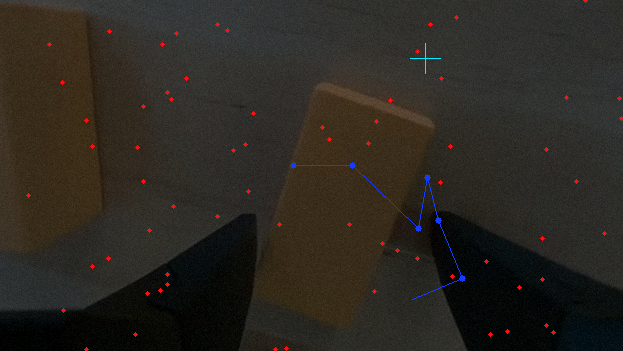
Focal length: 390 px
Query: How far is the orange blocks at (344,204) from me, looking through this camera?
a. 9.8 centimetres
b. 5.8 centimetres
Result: a
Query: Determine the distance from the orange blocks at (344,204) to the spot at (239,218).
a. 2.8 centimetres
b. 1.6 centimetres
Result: a
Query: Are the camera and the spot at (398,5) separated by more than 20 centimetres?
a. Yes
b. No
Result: b
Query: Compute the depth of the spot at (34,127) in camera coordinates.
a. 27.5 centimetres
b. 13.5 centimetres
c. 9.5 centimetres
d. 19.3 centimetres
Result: c
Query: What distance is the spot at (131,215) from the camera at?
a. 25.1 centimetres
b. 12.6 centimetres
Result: b
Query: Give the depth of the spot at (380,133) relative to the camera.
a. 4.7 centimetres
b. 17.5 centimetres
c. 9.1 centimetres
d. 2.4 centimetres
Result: c
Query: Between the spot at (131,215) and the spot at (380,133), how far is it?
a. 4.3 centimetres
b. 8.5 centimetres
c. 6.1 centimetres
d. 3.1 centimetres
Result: b
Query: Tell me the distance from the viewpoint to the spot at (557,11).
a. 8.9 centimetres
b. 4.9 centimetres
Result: a
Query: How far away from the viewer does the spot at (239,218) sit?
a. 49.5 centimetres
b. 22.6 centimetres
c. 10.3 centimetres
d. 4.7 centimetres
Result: c
